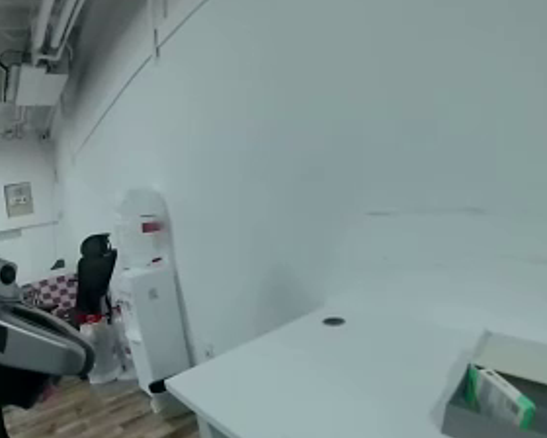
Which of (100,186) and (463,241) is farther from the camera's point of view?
(100,186)

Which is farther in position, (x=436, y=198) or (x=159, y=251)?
(x=159, y=251)

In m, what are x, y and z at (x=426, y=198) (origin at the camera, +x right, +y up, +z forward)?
(0.394, 0.067, 0.734)

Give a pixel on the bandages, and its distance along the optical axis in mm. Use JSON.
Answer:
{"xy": [499, 395], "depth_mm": 298}

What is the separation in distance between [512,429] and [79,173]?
382.4 centimetres

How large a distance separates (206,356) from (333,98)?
142.1cm

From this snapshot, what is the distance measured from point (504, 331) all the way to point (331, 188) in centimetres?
63.4

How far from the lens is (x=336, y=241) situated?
3.042ft

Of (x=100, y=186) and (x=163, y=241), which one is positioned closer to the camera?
(x=163, y=241)

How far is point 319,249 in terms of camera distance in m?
0.977

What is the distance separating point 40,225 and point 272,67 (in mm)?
4632

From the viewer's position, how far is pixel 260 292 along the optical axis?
118.5 cm

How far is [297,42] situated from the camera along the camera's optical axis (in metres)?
1.000

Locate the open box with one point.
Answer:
(530, 419)

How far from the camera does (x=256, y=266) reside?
1.192 metres

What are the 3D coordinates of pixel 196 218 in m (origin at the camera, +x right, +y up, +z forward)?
(-0.383, 0.013, 1.474)

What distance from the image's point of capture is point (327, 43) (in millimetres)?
923

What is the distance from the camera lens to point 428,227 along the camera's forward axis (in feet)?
2.392

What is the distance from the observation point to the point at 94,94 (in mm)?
2481
